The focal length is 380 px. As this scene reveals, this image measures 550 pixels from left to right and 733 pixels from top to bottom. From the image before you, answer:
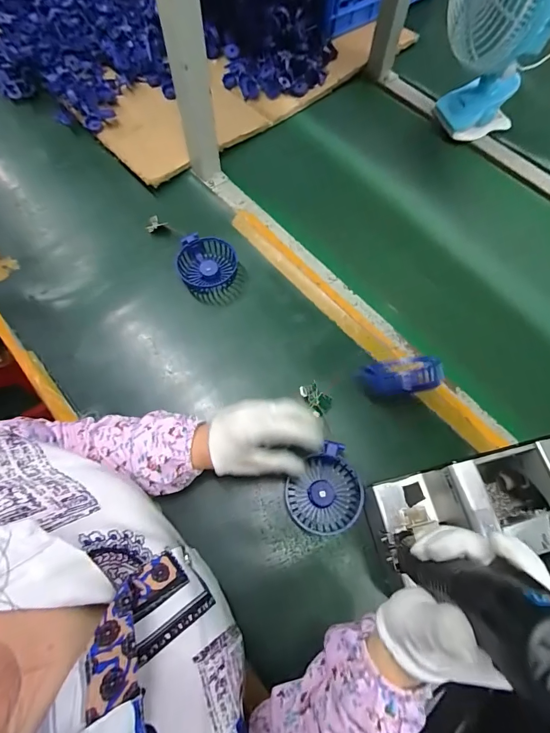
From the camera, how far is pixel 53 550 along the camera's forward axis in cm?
23.4

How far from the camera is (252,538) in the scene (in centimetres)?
44.6

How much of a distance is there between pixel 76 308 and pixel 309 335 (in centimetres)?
35.4

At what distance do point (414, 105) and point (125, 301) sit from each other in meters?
0.676

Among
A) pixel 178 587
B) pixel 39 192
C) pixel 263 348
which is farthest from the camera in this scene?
pixel 39 192

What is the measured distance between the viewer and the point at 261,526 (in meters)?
0.451

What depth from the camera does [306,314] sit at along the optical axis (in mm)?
560

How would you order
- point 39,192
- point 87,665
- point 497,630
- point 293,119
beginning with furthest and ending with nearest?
1. point 293,119
2. point 39,192
3. point 87,665
4. point 497,630

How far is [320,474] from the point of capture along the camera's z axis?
460 mm

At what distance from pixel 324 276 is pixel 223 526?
0.381 meters

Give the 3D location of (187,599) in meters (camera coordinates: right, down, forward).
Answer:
(-0.065, 0.173, 0.281)

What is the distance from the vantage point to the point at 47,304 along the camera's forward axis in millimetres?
570

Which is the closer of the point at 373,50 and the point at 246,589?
the point at 246,589

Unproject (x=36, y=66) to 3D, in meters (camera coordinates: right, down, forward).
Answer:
(-0.421, -0.531, 0.667)

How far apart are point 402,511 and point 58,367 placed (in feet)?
1.607

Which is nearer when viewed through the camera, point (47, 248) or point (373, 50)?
point (47, 248)

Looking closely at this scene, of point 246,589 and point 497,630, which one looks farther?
point 246,589

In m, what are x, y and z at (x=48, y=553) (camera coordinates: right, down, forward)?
(-0.139, 0.114, 0.231)

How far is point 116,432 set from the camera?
1.414 ft

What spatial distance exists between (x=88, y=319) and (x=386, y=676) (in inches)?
21.50

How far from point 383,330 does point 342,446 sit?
192 mm

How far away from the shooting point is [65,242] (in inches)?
23.63

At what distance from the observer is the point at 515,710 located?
35.2 centimetres
